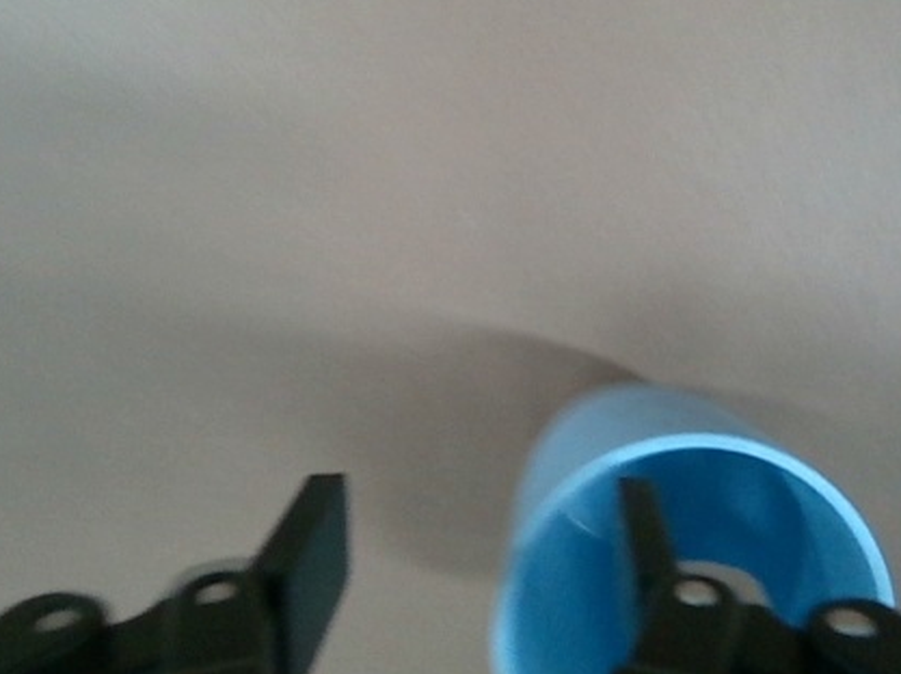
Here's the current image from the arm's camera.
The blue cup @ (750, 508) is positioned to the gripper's right.
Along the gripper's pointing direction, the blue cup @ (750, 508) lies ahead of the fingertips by 2 inches.
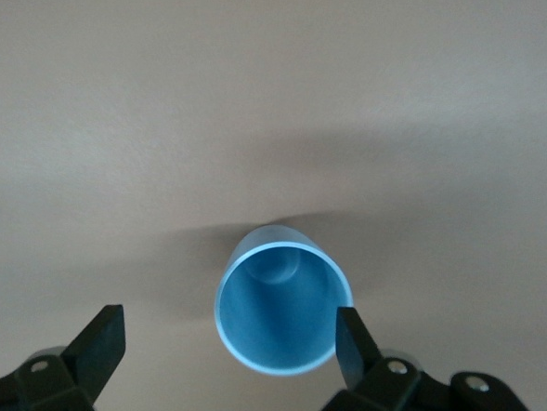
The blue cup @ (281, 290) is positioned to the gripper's right.
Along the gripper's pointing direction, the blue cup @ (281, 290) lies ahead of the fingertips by 5 inches.
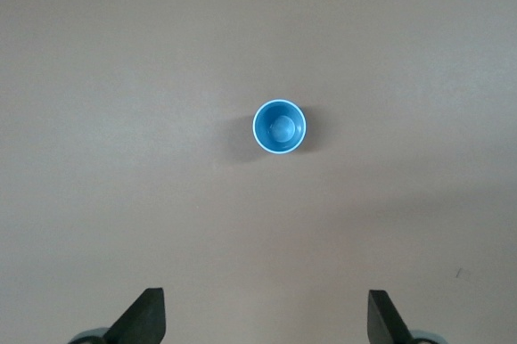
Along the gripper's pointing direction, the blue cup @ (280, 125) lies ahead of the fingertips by 16 inches.
